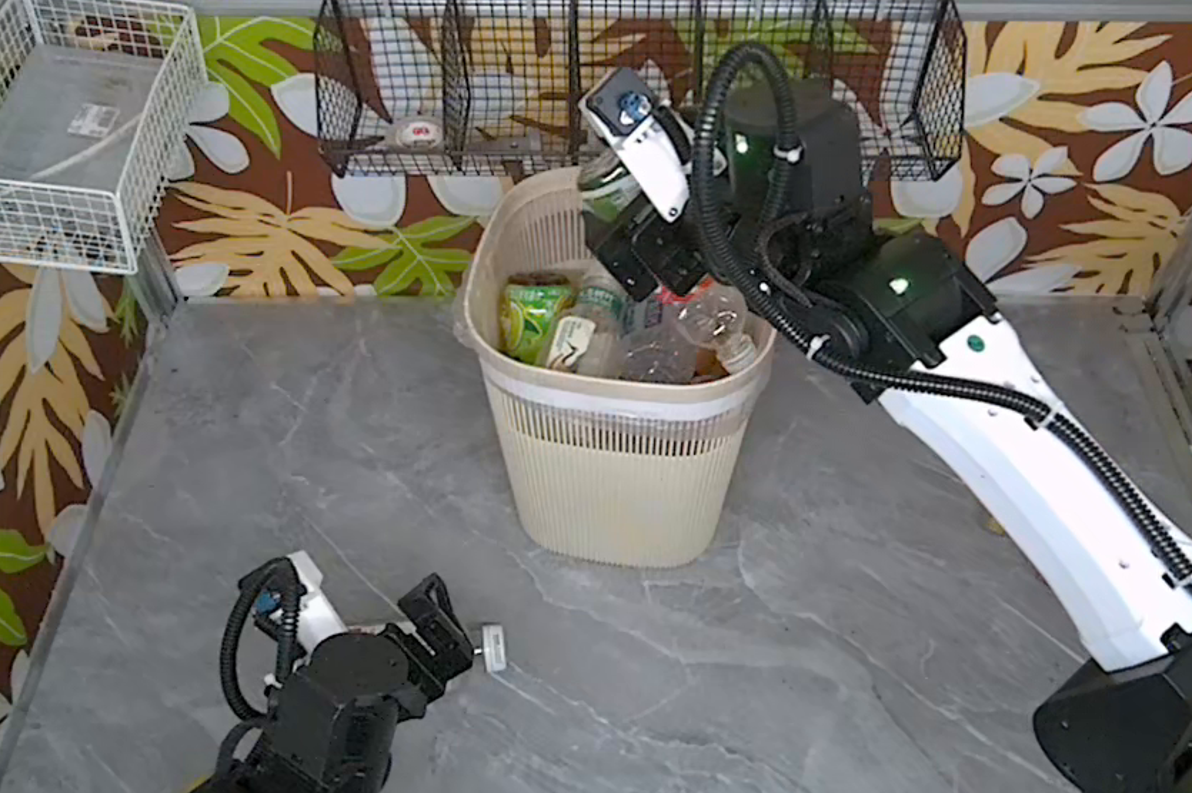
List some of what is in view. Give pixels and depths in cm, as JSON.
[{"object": "white wire basket", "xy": [46, 123], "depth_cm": 87.0}]
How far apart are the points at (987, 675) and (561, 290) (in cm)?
51.3
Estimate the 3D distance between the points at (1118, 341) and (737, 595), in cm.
57.8
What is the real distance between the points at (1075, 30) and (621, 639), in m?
0.717
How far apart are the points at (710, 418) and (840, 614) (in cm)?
29.2
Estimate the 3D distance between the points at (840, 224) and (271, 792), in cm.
45.4
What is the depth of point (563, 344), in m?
0.845
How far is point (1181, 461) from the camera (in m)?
1.110
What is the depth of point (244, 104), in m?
1.053
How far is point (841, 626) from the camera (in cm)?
97.4
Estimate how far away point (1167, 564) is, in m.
0.497
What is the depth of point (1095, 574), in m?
0.499
